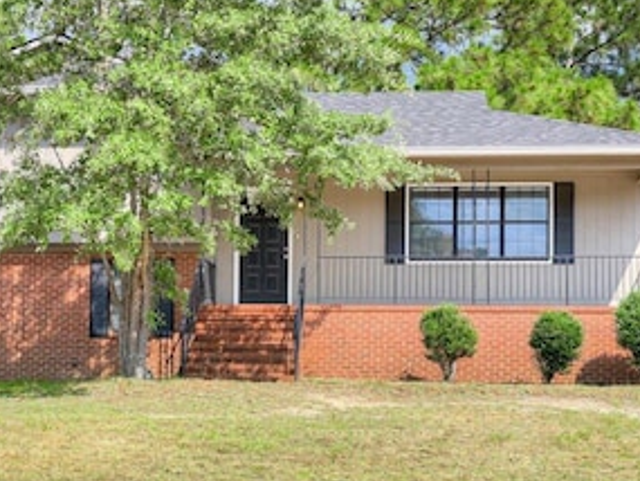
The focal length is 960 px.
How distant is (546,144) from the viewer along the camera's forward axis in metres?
15.8

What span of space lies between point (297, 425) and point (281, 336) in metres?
6.57

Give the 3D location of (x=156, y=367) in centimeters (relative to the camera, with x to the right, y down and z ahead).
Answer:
(-277, 214, 1606)

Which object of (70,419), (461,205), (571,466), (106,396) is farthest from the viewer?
(461,205)

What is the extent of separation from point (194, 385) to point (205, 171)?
9.66ft

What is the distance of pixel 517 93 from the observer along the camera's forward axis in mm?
24720

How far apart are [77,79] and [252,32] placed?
227cm

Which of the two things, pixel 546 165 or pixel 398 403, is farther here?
pixel 546 165

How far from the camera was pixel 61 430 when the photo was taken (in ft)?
29.0

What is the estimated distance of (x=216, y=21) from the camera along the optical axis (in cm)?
1143

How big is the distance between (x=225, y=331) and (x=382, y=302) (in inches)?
116

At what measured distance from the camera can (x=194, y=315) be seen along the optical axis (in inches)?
633

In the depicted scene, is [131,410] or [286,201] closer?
[131,410]

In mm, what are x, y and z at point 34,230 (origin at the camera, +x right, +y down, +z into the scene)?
(-3669, -129, 12200)

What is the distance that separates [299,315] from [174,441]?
671 cm

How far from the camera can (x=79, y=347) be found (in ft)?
55.0

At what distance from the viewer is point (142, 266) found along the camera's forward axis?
44.3 ft

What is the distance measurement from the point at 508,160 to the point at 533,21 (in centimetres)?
1232

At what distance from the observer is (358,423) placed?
9.26 m

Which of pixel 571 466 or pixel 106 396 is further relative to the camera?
pixel 106 396

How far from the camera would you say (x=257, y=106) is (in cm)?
1153

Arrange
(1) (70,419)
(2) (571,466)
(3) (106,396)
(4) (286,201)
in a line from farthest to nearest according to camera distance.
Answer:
(4) (286,201) → (3) (106,396) → (1) (70,419) → (2) (571,466)

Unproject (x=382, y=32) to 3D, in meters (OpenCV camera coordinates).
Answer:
(0.81, -2.72, 12.79)
